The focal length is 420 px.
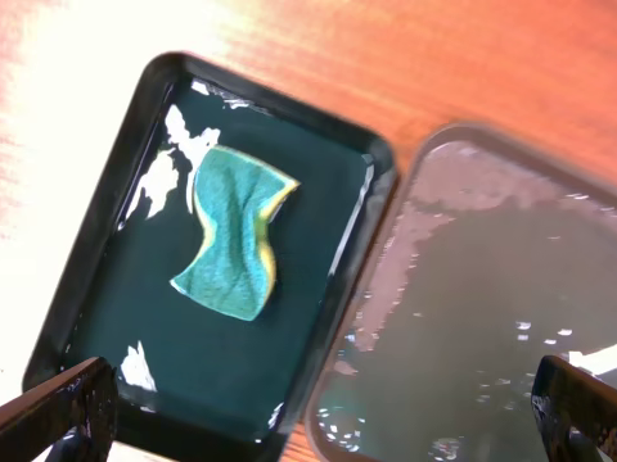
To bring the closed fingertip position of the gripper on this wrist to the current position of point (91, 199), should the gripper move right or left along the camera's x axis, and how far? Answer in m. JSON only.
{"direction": "left", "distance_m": 0.154}

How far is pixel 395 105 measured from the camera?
0.336 m

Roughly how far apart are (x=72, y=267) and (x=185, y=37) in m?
0.192

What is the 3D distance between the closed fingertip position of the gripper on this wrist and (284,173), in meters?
0.248

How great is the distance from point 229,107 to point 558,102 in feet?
0.897

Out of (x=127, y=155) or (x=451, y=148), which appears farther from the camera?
(x=451, y=148)

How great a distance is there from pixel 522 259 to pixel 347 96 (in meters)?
0.199

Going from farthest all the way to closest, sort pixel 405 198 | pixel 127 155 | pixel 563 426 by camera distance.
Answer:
pixel 405 198
pixel 127 155
pixel 563 426

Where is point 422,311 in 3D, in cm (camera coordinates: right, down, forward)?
(9.4, 6.6, 33.9)

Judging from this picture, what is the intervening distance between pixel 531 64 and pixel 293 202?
231 millimetres

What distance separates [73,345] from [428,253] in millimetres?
286

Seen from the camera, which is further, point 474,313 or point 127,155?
point 474,313

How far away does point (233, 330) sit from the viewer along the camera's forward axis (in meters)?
0.331

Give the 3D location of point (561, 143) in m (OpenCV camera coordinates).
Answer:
(0.214, -0.075, 0.343)

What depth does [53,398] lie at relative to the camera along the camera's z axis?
7.6 centimetres

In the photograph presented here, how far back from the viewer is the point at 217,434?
0.331 metres

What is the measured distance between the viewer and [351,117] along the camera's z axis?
0.335 m

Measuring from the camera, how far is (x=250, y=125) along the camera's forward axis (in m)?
0.327

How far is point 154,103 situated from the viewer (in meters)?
0.313

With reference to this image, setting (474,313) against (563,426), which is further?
(474,313)

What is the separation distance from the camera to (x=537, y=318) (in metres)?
0.344

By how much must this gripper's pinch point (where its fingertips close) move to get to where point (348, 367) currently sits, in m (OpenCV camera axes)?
(0.030, 0.077, 0.242)

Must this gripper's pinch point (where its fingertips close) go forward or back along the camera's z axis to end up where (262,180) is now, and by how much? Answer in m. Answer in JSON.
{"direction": "forward", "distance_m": 0.204}

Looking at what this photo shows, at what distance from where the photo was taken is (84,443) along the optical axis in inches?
3.36

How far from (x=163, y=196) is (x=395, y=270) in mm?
191

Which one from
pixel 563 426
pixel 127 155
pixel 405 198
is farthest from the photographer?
pixel 405 198

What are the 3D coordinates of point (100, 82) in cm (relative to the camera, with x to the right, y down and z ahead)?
(-15.8, -11.4, 32.4)
